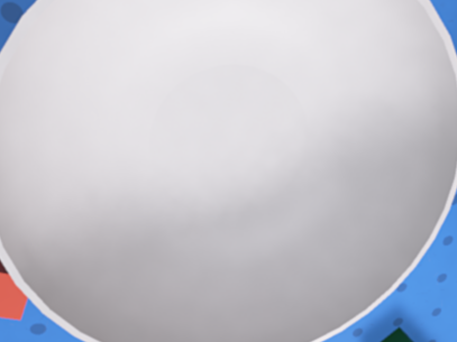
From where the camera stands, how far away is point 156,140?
0.23m

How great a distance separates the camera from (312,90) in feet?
0.75

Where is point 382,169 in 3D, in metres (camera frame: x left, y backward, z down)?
(-0.079, -0.237, -0.001)

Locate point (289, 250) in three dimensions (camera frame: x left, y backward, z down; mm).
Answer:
(-33, -256, 43)

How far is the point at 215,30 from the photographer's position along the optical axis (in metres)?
0.21

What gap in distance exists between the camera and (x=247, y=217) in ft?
0.83

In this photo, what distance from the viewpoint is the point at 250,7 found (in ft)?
0.67

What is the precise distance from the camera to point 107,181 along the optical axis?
225mm

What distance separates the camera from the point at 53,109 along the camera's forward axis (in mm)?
196

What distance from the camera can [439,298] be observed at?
31.3cm

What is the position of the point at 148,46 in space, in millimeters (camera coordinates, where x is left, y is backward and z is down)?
(31, -205, -50)

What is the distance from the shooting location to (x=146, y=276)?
0.24 metres
